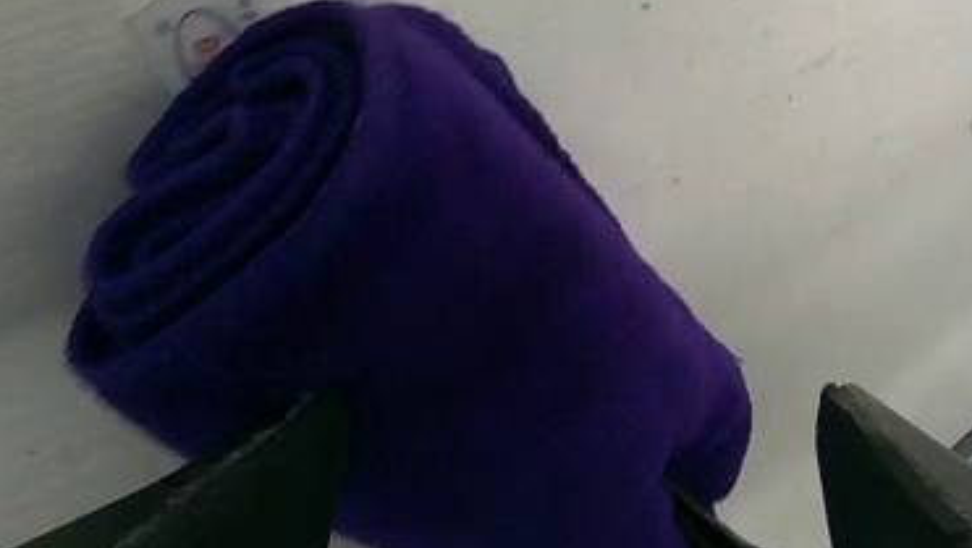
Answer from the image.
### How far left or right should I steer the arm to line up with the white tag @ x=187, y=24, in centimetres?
6.5 centimetres to the left or so.

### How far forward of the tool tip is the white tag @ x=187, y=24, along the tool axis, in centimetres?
About 5.4 centimetres, forward only.

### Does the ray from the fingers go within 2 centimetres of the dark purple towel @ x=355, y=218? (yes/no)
No.

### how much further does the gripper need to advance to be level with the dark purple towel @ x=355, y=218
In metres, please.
Close to 0.012 metres.

